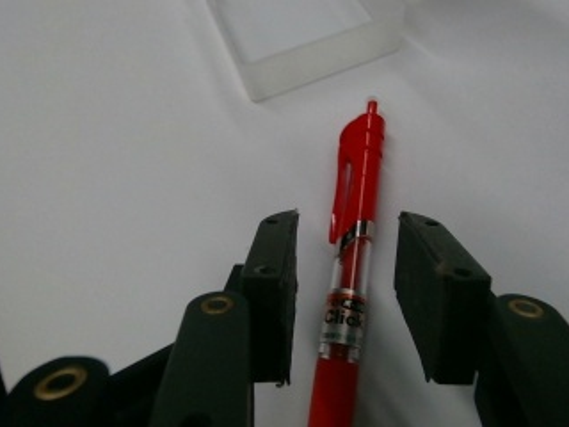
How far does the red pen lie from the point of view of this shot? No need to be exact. Seen from the camera, the red pen lies at a depth of 99 mm.
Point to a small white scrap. This image doesn't seem to have a small white scrap in it.
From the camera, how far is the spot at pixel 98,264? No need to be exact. The picture puts the spot at pixel 98,264 at a depth of 143 mm.
